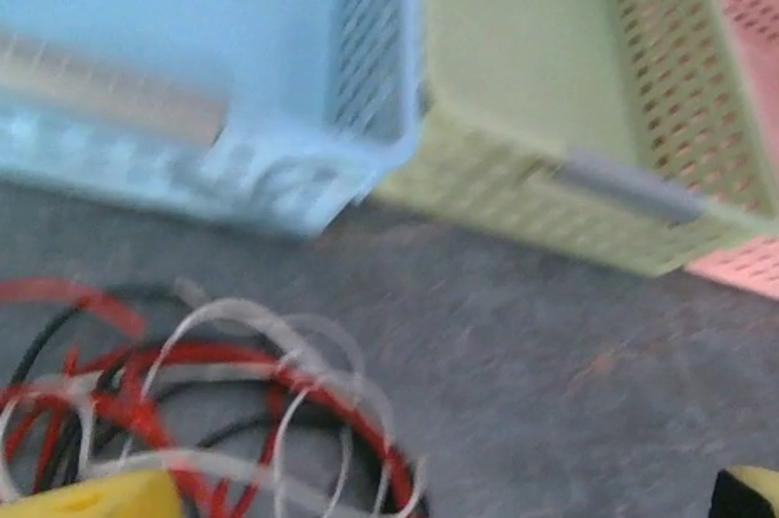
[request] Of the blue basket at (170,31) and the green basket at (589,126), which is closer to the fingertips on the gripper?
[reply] The blue basket
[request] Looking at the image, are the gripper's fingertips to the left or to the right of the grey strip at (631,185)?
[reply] Left
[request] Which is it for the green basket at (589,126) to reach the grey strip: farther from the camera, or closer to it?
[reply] Closer
